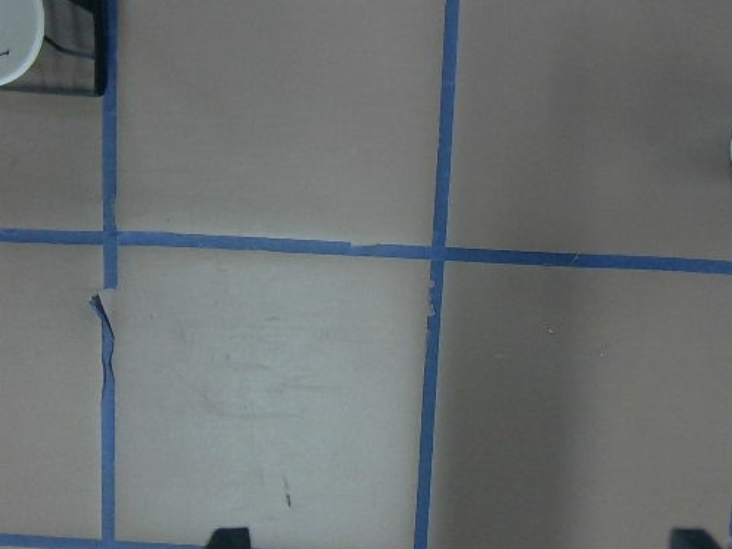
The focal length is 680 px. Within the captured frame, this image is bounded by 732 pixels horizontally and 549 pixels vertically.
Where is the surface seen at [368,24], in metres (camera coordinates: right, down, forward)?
(0.002, -0.175, 0.487)

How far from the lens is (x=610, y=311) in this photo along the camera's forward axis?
493 millimetres

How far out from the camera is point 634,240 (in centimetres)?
48.8

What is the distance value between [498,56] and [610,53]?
0.259ft

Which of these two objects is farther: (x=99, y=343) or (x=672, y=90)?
(x=99, y=343)

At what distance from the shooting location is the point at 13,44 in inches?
16.08

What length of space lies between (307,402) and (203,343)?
0.088 metres

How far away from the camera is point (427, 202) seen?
0.494 meters

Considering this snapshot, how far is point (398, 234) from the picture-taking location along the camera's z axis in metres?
0.497

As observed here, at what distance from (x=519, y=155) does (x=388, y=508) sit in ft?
0.921

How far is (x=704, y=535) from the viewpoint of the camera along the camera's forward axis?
0.442ft

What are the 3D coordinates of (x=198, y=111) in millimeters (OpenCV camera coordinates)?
(-119, -116, 498)

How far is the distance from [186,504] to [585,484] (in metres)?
0.303

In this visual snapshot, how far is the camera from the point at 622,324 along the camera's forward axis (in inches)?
19.41

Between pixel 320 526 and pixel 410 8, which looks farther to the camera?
pixel 320 526

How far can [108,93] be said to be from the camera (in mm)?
500

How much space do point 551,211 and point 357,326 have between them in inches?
6.47

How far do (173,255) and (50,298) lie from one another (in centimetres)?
9.6

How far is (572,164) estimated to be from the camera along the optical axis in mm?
486

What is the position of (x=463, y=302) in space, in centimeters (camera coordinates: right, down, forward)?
(7.1, 2.1, 49.8)
